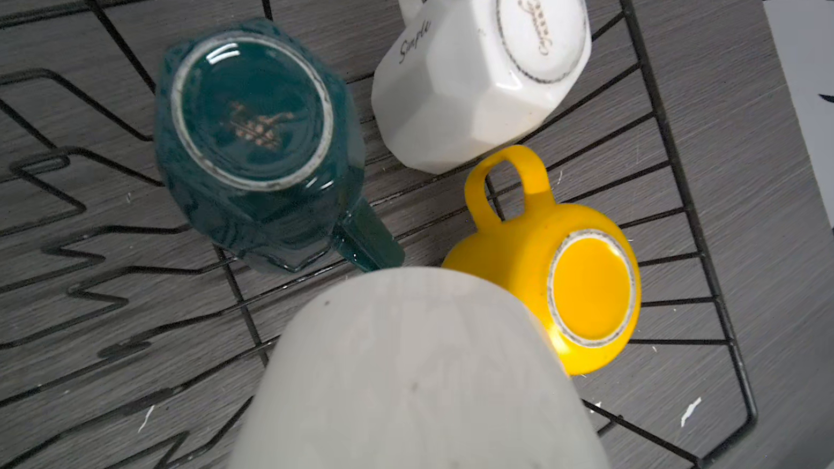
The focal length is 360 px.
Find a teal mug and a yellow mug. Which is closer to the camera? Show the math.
Teal mug: pixel (258, 123), depth ≈ 11.3 cm
Yellow mug: pixel (558, 255), depth ≈ 16.1 cm
Compare the depths: 11.3 < 16.1
Closer to the camera: teal mug
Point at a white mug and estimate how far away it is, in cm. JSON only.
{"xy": [483, 65], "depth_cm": 14.4}
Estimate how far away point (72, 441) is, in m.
0.206
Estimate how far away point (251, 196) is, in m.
0.113
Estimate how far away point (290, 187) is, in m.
0.117
